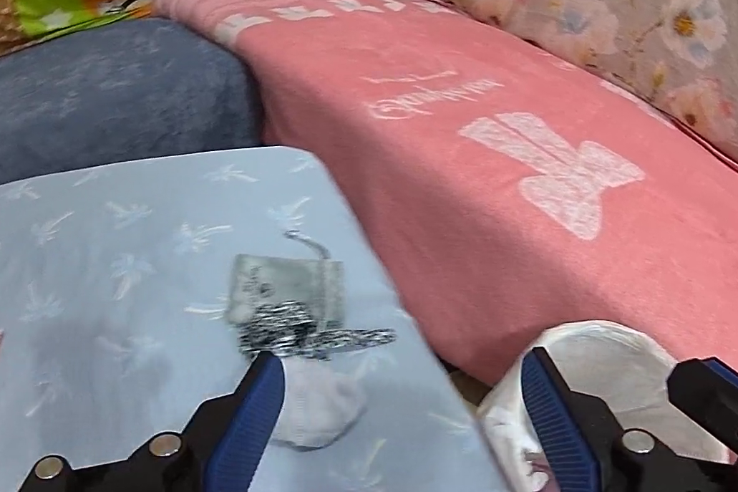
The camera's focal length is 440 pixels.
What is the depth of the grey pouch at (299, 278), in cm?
38.5
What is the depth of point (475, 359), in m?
0.53
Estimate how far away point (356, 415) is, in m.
0.29
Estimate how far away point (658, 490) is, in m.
0.06
